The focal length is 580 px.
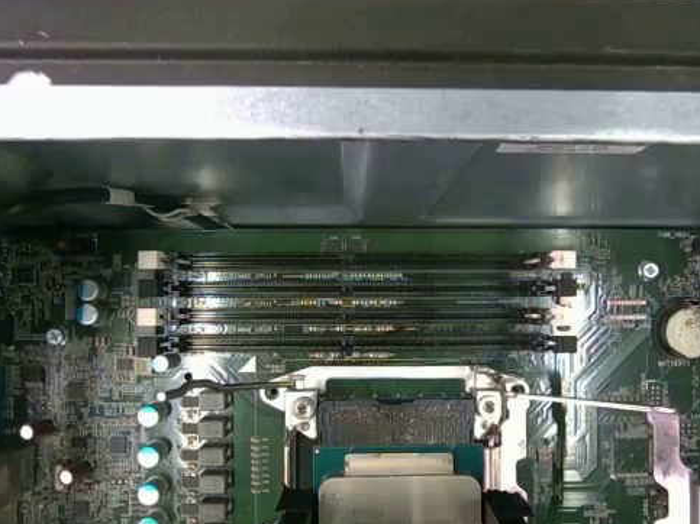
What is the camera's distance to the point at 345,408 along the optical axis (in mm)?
215

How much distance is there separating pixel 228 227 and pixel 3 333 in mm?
93

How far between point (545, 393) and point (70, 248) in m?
0.192

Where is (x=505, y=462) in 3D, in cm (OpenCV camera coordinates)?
(5.8, 7.5, 20.9)

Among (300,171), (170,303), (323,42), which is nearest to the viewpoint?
(323,42)

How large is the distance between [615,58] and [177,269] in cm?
17.4

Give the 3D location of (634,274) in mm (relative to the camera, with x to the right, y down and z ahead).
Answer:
(112, 5, 223)

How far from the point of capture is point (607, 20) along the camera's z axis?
73 mm

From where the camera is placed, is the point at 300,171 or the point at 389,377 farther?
the point at 389,377

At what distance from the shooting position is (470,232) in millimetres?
222

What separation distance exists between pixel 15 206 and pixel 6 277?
0.231 feet

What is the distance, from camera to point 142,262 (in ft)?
0.673

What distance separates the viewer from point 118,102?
74mm

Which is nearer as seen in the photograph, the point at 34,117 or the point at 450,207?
the point at 34,117

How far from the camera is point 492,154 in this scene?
0.122 meters

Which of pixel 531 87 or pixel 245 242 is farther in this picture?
pixel 245 242

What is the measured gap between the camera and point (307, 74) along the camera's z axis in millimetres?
74

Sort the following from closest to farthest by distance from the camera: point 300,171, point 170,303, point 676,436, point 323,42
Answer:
point 323,42
point 300,171
point 676,436
point 170,303

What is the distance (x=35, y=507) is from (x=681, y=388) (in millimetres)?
256

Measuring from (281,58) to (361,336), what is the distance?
0.512 feet

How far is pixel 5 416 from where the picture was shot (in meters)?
0.218

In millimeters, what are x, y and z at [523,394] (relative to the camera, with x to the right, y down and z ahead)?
(67, 51, 215)

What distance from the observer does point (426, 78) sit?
7.4 cm
